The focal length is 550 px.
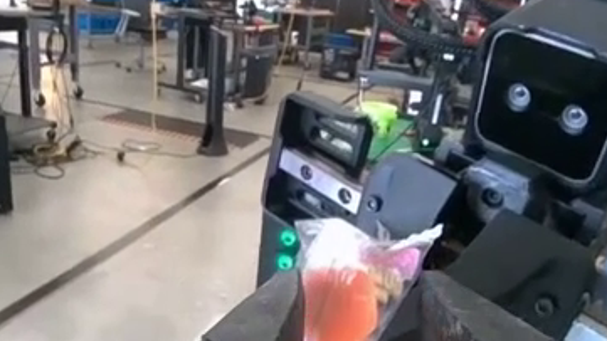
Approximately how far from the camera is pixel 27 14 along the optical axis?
158.49 inches

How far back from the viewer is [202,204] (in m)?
3.59

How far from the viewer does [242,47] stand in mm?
5838

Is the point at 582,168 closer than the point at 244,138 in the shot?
Yes

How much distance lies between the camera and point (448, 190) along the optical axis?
0.16 m

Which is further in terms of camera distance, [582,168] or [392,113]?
[392,113]

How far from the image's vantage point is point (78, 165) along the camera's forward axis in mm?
3966

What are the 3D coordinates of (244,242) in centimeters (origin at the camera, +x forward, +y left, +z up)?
(311.3, 33.6, -41.7)

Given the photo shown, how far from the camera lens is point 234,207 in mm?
3589

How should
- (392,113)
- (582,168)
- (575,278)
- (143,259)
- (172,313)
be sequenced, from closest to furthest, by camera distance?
1. (575,278)
2. (582,168)
3. (392,113)
4. (172,313)
5. (143,259)

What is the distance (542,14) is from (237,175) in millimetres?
4069

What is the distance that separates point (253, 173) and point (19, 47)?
1951 mm

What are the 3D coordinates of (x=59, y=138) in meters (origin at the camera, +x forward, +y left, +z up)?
(4.209, 1.861, 0.239)

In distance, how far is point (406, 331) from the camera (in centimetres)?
12.9

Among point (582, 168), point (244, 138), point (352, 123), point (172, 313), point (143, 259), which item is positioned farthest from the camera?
point (244, 138)

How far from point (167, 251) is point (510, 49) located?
9.484 feet

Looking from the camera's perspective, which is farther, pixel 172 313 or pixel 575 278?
pixel 172 313

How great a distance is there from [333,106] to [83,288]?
8.377 feet

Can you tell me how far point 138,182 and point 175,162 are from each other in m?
0.53

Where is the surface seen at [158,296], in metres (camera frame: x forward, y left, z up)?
(2.482, 0.663, -0.581)

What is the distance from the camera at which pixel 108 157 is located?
4.25 meters

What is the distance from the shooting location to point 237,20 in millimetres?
5577

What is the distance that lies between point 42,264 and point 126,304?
1.837 feet
